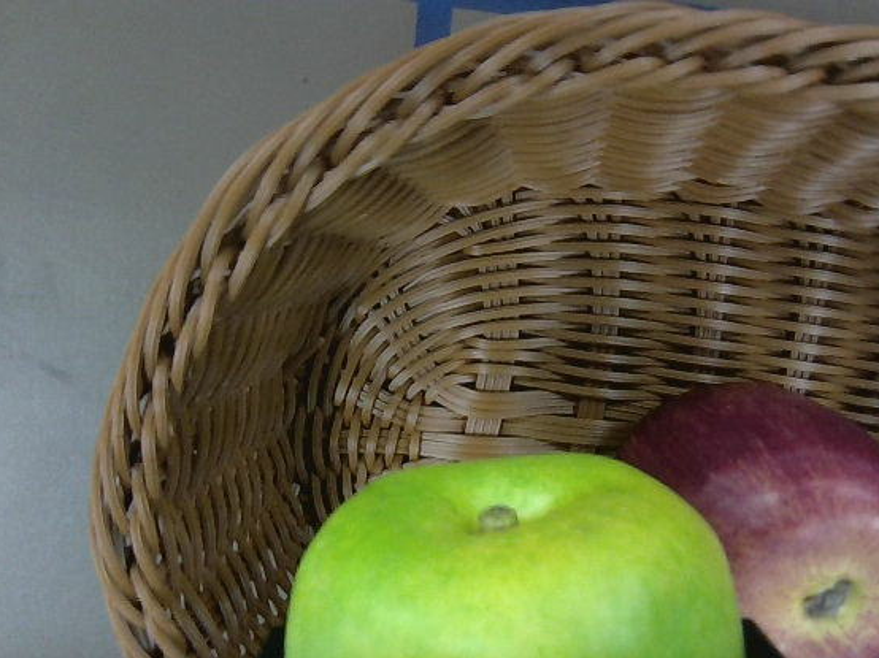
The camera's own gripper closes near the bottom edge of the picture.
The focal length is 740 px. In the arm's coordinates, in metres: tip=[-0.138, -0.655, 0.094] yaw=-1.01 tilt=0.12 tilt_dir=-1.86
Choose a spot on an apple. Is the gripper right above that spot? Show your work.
Apple: at (525, 606)
Going straight down, the gripper lands at: (471, 510)
Gap right in the image ≈ -0.002 m
Gap up in the image ≈ 0.029 m (measured parallel to the ground, though from here the point appears below the landing spot)
Image right, in the arm's axes = (cos(yaw), sin(yaw)) = (cos(-1.01), sin(-1.01)) = (0.532, -0.847)
Image up, in the arm's axes = (-sin(yaw), cos(yaw)) = (0.847, 0.532)
Move = gap right × image right + gap up × image up = -0.002 × (0.532, -0.847) + 0.029 × (0.847, 0.532) = (0.023, 0.017) m
Goal = tip + move = (-0.138, -0.655) + (0.023, 0.017) = (-0.115, -0.638) m
Length of the move = √(0.023² + 0.017²) = 0.029 m
Lined up (within 0.02 m)? 0.029 ≥ 0.02, so no
